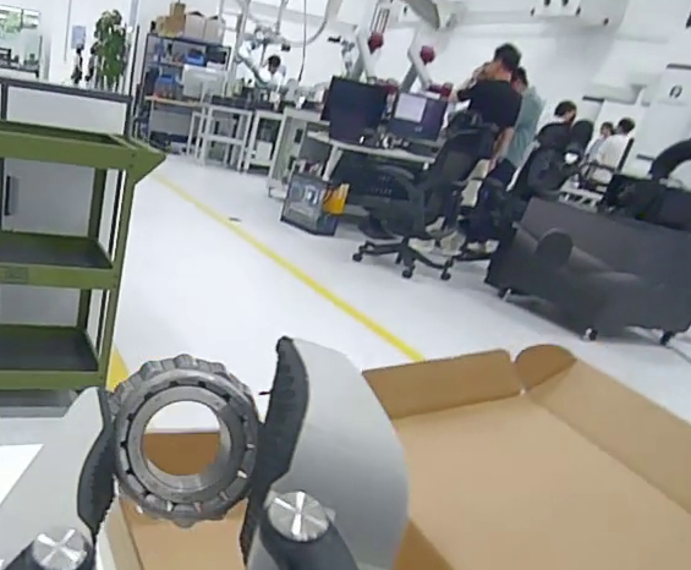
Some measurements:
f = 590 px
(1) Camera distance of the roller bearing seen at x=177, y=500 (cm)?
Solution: 11.2 cm
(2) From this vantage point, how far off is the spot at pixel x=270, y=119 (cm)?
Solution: 593.9 cm
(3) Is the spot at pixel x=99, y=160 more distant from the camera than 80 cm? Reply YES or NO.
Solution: YES
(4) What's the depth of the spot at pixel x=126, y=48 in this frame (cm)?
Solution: 581.1 cm
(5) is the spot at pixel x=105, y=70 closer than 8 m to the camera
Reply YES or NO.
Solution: YES
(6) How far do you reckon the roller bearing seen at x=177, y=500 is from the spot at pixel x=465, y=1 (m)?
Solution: 7.913 m
